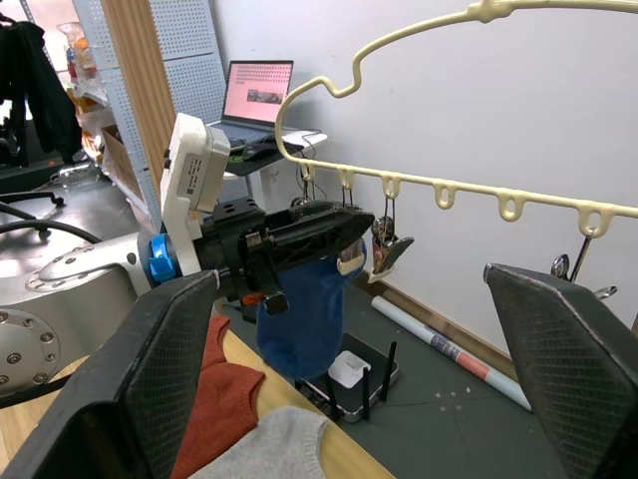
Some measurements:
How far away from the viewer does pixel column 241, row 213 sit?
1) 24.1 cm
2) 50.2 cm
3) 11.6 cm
1) 24.1 cm
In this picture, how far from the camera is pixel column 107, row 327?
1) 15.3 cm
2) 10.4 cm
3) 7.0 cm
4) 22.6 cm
4) 22.6 cm
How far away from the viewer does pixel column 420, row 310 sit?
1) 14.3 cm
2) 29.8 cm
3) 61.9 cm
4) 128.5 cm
4) 128.5 cm
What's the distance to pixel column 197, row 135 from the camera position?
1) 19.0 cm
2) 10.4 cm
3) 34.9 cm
1) 19.0 cm
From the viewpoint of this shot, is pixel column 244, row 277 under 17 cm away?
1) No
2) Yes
1) No
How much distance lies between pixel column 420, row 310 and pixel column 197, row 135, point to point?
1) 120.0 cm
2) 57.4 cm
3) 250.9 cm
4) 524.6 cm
1) 120.0 cm
